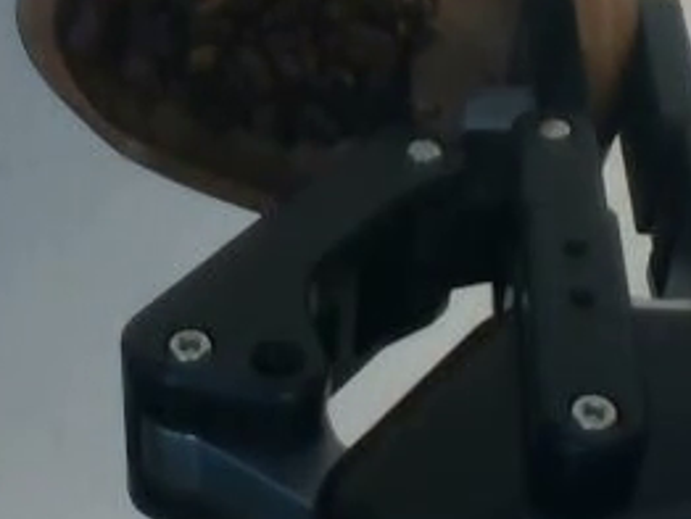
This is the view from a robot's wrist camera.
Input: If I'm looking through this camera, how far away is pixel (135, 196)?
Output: 0.436 m.
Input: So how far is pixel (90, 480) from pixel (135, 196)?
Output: 0.113 m.
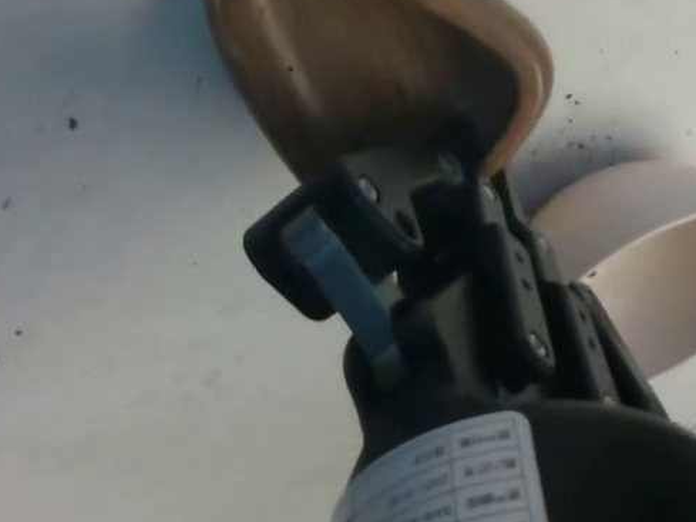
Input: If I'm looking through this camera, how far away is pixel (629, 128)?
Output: 0.337 m.
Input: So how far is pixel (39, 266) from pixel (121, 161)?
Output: 0.052 m.
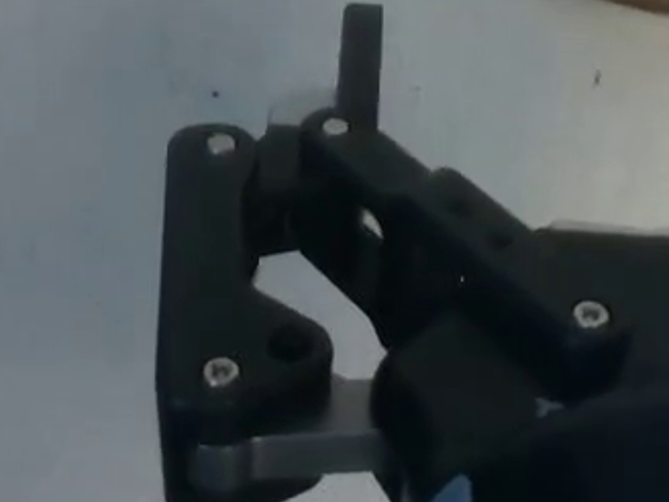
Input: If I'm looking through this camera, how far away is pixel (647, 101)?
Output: 0.356 m.
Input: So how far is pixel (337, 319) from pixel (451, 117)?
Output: 0.097 m.
